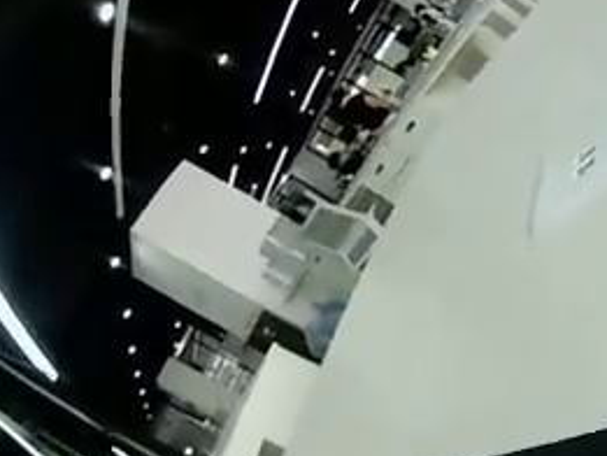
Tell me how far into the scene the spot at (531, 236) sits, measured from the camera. That's 19.3 cm.
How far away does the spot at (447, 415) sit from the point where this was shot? Somewhere near 17.5 cm.
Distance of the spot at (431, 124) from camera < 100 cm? No
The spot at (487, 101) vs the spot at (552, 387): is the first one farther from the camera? Yes
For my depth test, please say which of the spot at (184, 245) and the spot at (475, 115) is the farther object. The spot at (184, 245) lies farther out.
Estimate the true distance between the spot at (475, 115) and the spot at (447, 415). About 42.7 cm, straight-line.
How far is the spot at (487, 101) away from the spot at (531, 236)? The distance is about 34.9 cm.
